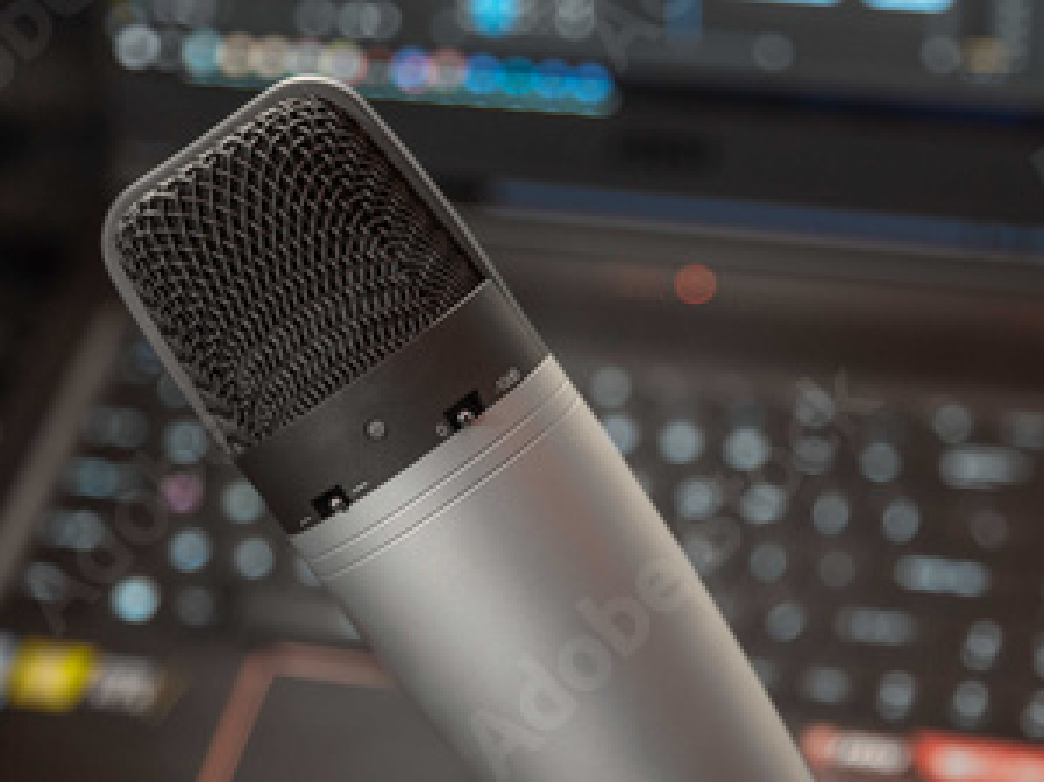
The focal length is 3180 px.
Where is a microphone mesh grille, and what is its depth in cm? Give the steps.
Position in the image: (288, 267)
Endpoints: (162, 333), (417, 197)
Size in pixels = √((417 - 162)² + (333 - 197)²) = 289 px
True size ≈ 4.9 cm
Depth = focal length · true size / size in pixels = 3180 · 4.9 / 289 = 53.9 cm
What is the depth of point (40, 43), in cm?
98.1
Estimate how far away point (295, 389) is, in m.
0.537
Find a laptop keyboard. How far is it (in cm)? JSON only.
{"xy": [755, 514], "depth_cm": 88.0}
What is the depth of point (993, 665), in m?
0.843
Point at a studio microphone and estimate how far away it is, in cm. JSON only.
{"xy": [515, 574], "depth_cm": 53.4}
